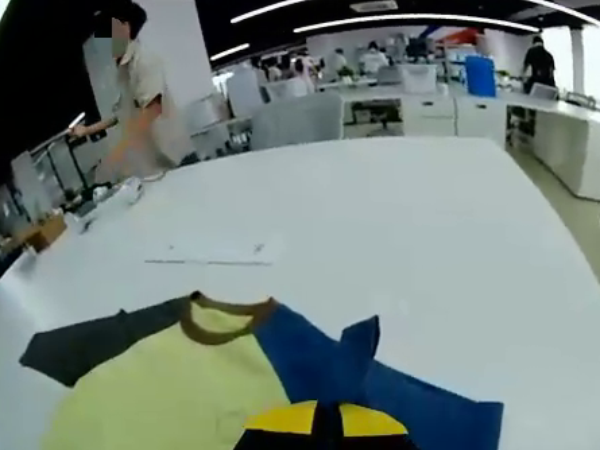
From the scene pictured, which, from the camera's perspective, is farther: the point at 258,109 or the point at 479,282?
the point at 258,109

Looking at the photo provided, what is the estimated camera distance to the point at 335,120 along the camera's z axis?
995 mm

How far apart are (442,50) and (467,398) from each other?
6.06 m

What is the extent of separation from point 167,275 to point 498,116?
7.593ft

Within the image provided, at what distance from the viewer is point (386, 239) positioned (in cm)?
38.7

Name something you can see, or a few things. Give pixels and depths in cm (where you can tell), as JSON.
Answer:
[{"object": "thin pale strip", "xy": [211, 255], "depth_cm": 45.8}, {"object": "person", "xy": [139, 92]}, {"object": "blue sleeve", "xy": [340, 369]}]

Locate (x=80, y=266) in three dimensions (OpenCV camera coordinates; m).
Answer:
(-0.601, 0.082, 0.607)

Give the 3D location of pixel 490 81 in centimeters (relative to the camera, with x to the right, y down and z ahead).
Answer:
(149.7, -126.3, 176.0)

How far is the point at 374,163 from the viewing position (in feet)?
2.13

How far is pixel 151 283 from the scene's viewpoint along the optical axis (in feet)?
1.42

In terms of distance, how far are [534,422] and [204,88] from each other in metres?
3.91

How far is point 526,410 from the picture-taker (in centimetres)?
14.1

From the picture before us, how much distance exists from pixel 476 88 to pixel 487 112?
333 mm

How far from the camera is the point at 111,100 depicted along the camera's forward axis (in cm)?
271.1

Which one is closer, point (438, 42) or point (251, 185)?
point (251, 185)

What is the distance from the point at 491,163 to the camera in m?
0.55

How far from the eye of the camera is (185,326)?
31.9 centimetres
